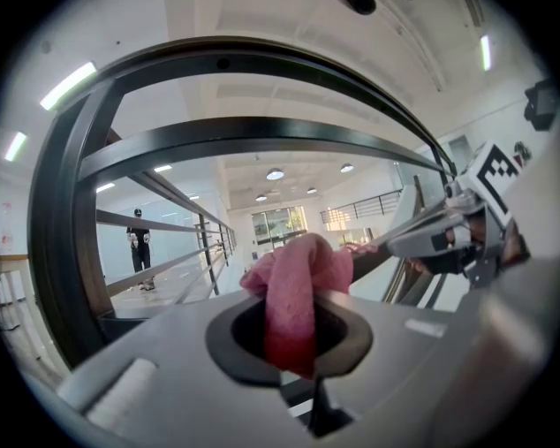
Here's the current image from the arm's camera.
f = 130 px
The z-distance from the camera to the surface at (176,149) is 9.8 centimeters.
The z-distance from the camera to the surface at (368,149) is 18.9 centimeters.
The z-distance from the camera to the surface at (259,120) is 12.0 centimeters.
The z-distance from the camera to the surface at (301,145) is 15.1 centimeters.
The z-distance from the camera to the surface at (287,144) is 14.3 centimeters.
